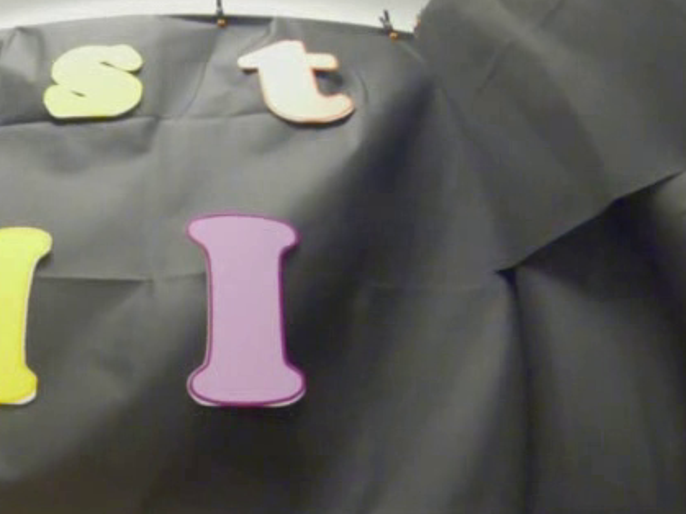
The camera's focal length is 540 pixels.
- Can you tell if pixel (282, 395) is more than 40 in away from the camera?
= nope
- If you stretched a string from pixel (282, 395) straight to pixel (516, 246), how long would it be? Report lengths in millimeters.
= 471
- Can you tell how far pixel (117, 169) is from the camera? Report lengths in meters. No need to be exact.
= 0.85
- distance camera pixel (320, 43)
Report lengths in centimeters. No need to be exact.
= 111
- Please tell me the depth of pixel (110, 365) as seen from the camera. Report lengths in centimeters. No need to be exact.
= 64
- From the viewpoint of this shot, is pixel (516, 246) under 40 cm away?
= nope
